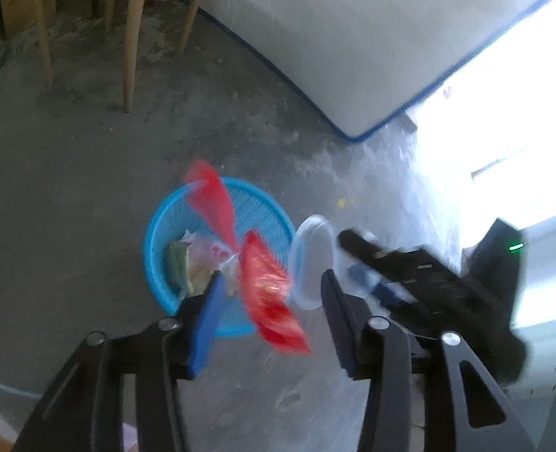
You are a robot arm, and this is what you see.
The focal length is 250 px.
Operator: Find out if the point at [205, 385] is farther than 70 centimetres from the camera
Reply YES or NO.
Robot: NO.
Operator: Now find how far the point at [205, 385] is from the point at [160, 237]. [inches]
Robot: Approximately 14.2 inches.
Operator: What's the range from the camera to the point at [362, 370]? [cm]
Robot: I'd say 7.0 centimetres.
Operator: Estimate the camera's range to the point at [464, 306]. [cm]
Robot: About 10.6 centimetres.
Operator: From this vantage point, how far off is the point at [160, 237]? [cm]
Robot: The point at [160, 237] sits about 37.8 centimetres away.
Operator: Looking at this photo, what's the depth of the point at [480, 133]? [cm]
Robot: 188.2 centimetres.
